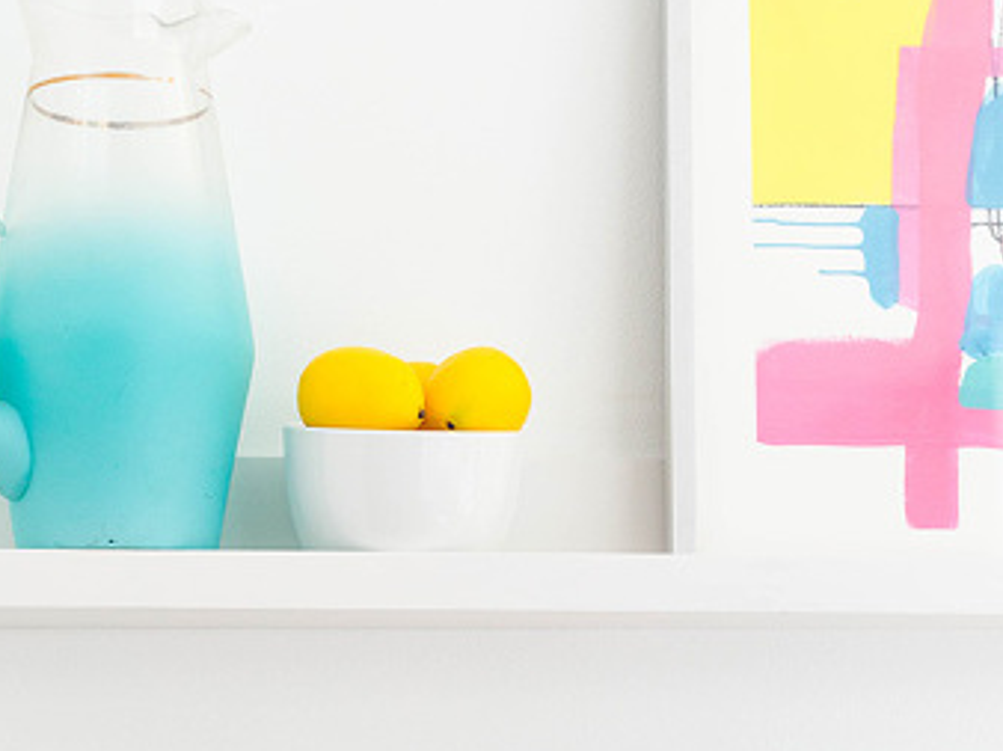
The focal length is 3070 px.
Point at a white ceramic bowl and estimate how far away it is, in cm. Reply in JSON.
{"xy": [402, 488], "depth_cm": 144.9}
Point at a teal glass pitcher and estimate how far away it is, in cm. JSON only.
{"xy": [105, 274], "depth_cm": 144.1}
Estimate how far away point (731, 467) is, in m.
1.546
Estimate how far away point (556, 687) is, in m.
1.577
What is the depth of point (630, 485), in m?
1.562
